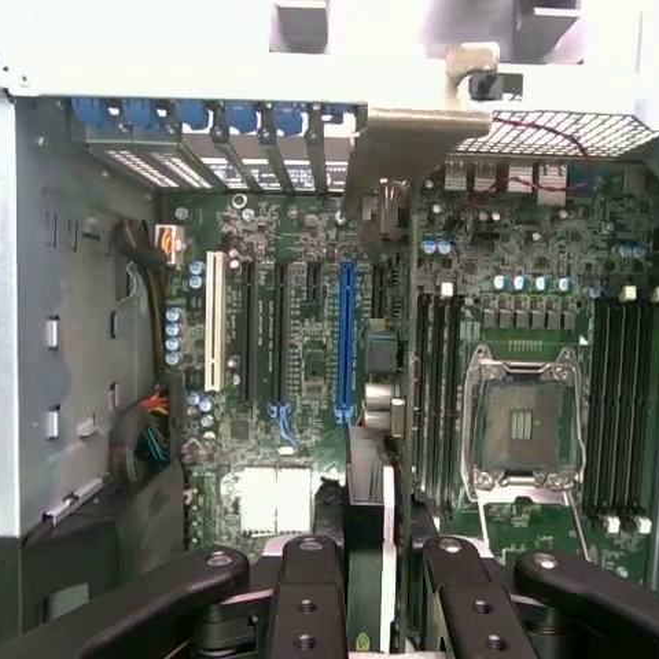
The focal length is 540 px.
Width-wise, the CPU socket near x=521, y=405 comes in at seventy-seven millimetres.
